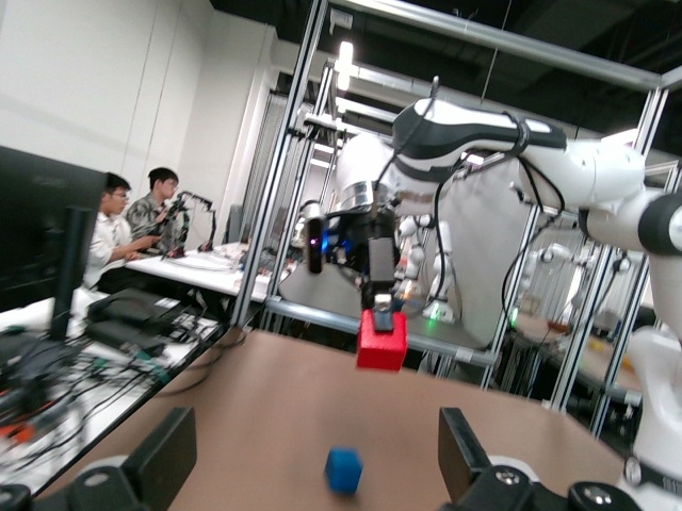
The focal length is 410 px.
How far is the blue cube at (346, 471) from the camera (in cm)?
72.6
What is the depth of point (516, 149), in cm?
57.3
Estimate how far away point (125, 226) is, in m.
2.625
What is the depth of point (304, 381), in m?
1.123
